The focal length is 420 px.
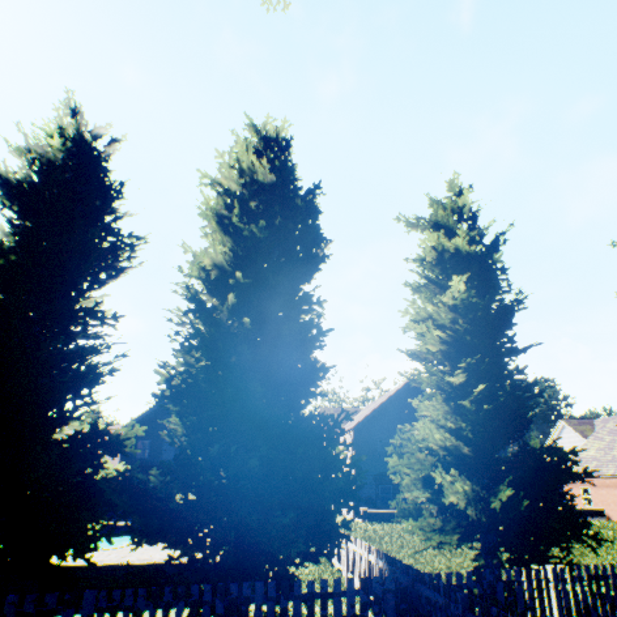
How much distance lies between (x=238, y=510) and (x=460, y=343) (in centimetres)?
737

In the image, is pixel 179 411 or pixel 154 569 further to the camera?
pixel 179 411

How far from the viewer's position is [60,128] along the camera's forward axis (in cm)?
1136

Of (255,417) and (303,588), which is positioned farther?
(303,588)

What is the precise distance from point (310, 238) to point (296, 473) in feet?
17.9

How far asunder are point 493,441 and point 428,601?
610cm

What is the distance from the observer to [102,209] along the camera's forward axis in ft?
36.5

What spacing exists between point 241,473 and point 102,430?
417 cm

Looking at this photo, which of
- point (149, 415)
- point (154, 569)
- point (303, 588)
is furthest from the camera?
point (149, 415)

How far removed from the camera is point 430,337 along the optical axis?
11583 millimetres

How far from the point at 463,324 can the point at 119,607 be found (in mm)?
9602

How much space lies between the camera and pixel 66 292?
1000cm

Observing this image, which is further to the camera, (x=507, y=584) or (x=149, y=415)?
(x=149, y=415)

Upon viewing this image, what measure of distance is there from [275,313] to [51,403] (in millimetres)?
5030

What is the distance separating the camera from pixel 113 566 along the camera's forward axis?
10343mm

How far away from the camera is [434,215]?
45.0 feet

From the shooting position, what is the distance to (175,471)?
6.90 metres

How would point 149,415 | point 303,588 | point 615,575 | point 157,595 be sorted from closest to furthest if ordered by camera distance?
point 157,595 → point 615,575 → point 303,588 → point 149,415

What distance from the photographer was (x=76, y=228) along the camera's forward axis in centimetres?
1023

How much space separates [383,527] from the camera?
25.8m

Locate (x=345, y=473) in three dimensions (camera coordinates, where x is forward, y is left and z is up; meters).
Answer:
(9.22, -0.86, -3.79)

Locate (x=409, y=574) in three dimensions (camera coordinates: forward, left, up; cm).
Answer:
(718, -186, -487)

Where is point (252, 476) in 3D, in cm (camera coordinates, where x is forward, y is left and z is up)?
(799, 107, -330)
